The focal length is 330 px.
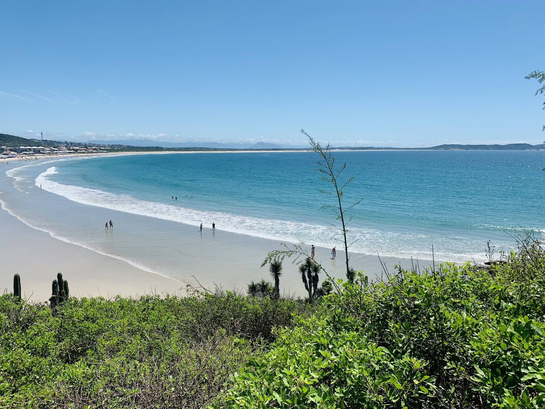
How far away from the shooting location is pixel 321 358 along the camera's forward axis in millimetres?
3471

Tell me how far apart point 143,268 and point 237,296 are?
1289 centimetres

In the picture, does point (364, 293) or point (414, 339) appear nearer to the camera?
point (414, 339)

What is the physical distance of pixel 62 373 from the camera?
541 centimetres

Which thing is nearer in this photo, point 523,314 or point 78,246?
point 523,314

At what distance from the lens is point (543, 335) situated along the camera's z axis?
284 centimetres

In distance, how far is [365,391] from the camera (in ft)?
9.62

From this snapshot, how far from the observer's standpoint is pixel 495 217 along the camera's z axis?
3503cm

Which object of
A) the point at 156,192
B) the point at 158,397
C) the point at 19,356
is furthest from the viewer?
the point at 156,192

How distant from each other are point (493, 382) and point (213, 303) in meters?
8.29

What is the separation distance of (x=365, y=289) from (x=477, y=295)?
1.41 metres

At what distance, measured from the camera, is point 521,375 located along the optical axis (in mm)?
2680

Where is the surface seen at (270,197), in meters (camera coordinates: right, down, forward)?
(-0.35, -1.14, 50.75)

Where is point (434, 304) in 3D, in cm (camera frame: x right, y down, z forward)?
(187, 115, 381)

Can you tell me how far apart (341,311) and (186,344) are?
379cm

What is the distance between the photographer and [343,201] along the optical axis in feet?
153

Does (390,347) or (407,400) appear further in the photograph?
(390,347)

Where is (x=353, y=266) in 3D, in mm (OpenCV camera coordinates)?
(5265, 4003, 21438)

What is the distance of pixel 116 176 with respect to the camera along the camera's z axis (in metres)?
79.8

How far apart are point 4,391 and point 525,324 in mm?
6834

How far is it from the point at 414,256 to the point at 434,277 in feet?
67.1

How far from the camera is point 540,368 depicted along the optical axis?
7.97 feet

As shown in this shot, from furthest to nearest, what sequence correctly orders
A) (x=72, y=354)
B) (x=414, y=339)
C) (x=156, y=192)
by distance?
(x=156, y=192) → (x=72, y=354) → (x=414, y=339)
